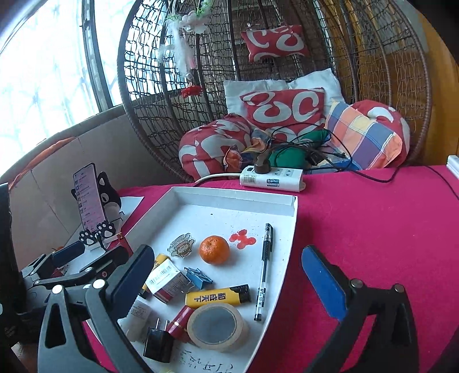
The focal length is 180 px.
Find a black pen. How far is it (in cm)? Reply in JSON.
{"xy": [268, 229], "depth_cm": 25.8}
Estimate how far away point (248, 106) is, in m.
0.70
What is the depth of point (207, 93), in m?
0.74
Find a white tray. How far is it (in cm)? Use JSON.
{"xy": [200, 211], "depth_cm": 34.1}
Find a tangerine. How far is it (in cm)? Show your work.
Location: (214, 248)
Endpoints: (198, 249), (229, 249)
Span in pixels = 229 - 198 = 31 px
True span ≈ 4.2 cm
Distance = focal length · true span / span in pixels = 180 · 4.2 / 31 = 24.4 cm
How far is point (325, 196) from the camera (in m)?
0.29
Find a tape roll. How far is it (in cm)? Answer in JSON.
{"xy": [215, 326], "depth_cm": 12.7}
